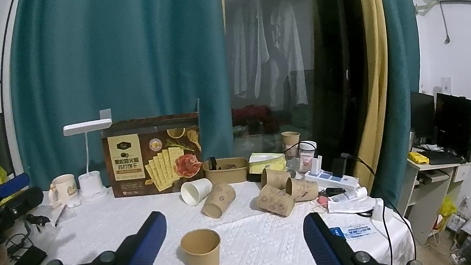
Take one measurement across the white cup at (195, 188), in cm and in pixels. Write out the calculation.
Real span ≈ 7.1 cm
Edges: (194, 180), (199, 203)
Span in the image = √((199 - 194)² + (203 - 180)²) = 24 px
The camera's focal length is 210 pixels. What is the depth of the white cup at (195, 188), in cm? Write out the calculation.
Distance from the camera = focal length × real span / span in the image = 210 × 7.1 / 24 = 62.1 cm
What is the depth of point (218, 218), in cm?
54.6
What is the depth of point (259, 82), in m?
1.230
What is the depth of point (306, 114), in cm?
141.6
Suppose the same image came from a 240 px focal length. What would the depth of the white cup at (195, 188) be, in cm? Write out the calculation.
Distance from the camera = focal length × real span / span in the image = 240 × 7.1 / 24 = 71.0 cm
